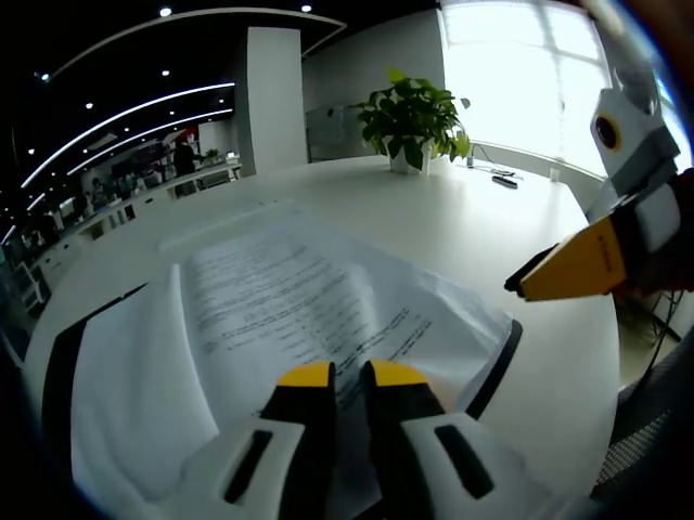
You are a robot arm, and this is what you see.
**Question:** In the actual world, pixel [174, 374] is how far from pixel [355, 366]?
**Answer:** I get 122 millimetres.

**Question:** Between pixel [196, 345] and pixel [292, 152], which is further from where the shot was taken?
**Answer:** Pixel [292, 152] is further.

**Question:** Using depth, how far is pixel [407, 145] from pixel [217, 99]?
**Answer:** Best guess: 6610 millimetres.

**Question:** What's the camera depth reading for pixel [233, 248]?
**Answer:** Maybe 252 millimetres.

